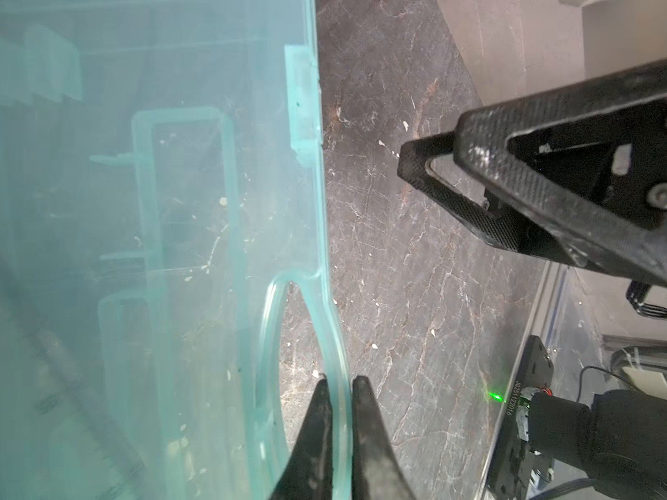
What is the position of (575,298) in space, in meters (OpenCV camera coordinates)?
(0.445, 0.083, 0.502)

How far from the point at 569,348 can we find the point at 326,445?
0.569 metres

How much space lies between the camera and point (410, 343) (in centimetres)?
26.5

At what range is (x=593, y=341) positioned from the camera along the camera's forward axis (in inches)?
20.86

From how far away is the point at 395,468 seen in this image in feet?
0.209

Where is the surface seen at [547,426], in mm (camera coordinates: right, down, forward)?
(241, 185, 313)

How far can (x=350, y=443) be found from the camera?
0.261 ft

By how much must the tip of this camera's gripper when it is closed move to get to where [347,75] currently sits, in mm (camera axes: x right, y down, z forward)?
(9, -197, 154)

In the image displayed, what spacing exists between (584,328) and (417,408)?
45.9 cm

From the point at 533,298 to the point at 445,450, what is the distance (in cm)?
26.5

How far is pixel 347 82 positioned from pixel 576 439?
40.8 centimetres

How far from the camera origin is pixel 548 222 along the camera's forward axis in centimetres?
8.2

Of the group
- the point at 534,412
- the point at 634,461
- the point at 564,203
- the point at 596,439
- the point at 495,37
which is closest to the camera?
the point at 564,203

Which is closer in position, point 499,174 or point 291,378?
point 499,174

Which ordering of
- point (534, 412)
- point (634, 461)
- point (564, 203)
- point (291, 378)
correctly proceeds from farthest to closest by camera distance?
point (534, 412) > point (634, 461) > point (291, 378) > point (564, 203)

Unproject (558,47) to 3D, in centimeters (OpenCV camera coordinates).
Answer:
(30.3, -25.6, 35.7)

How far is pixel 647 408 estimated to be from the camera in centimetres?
25.5

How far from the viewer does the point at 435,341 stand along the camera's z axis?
0.936ft

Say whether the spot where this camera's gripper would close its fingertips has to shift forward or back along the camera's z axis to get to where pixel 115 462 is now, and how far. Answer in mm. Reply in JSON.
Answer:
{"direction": "forward", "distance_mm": 45}

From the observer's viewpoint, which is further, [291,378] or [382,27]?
[382,27]

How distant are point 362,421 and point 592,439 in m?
0.344

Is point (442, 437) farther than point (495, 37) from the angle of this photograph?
No

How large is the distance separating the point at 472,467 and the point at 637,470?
135 mm

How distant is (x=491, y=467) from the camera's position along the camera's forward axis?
31.4 centimetres

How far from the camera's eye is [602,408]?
0.278 metres

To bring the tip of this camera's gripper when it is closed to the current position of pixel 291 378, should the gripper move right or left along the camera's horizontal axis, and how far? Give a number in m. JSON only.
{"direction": "left", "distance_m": 0.032}

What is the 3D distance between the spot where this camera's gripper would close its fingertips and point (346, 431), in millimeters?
17
